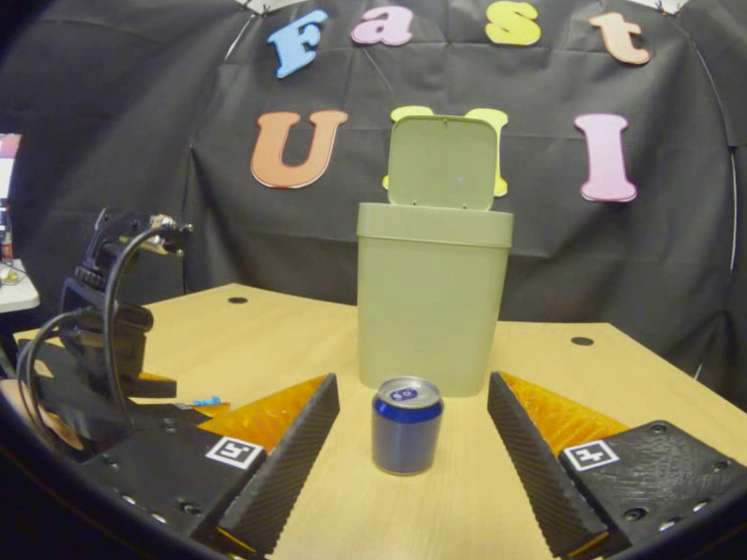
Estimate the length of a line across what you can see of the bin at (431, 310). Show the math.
Actual size ≈ 18.6 cm
Opposite edges: (358, 242), (507, 259)
Apparent size = √((507 − 358)² + (259 − 242)²) = 150 px
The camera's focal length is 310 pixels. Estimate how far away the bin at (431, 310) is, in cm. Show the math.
Depth = focal length × actual size / apparent size = 310 × 18.6 / 150 = 38.4 cm
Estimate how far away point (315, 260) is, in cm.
87.7
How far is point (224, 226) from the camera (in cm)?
89.5
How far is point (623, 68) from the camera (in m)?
0.696
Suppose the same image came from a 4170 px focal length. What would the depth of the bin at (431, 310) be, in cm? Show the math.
Depth = focal length × actual size / apparent size = 4170 × 18.6 / 150 = 517.1 cm
